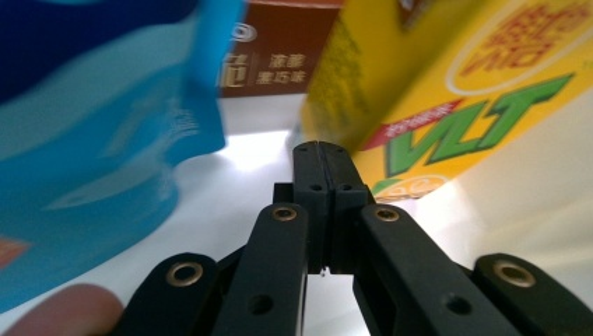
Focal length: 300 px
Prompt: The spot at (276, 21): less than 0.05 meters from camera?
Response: no

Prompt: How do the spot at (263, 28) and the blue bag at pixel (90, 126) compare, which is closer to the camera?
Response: the blue bag at pixel (90, 126)

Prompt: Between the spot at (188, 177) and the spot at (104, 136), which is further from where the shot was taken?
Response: the spot at (188, 177)

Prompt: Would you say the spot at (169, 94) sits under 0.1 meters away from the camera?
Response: yes

